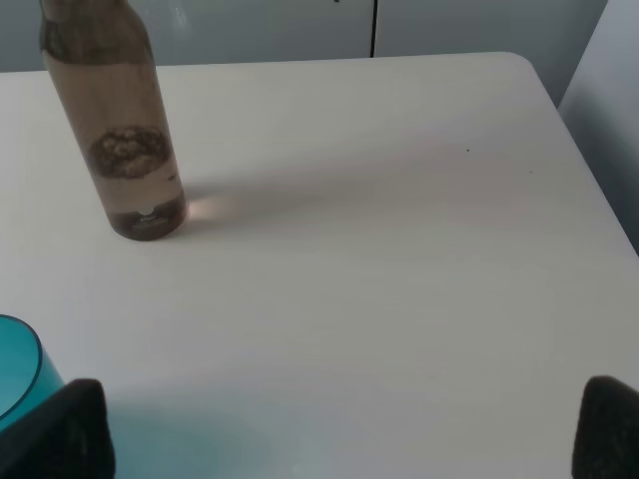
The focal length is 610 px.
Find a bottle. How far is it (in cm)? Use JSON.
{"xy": [94, 40], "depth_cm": 34.5}
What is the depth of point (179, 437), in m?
0.379
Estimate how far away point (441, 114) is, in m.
0.605
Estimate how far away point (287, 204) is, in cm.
51.7
